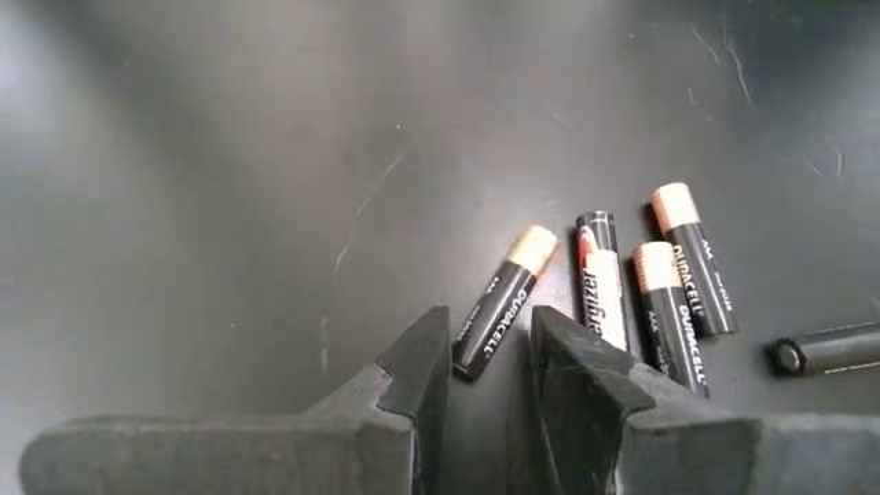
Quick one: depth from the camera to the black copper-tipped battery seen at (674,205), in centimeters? 12.2 centimeters
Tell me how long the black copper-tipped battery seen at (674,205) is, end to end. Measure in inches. 1.6 inches
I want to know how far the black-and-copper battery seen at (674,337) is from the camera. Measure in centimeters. 10.9 centimeters
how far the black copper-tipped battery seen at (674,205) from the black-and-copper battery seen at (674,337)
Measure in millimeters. 36 millimeters
